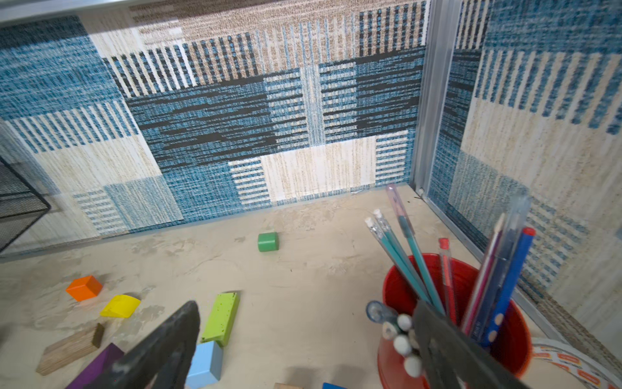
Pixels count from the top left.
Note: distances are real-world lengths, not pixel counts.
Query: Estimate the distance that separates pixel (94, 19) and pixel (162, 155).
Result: 8.4 inches.
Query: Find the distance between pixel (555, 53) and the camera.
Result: 9.2 inches.
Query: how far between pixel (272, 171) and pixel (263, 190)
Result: 2.0 inches.
